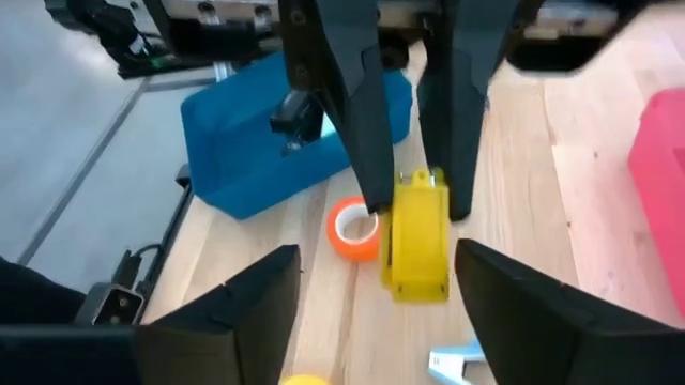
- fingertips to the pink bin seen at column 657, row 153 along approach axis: 16.7 cm.
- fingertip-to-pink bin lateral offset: Right by 23.5 cm.
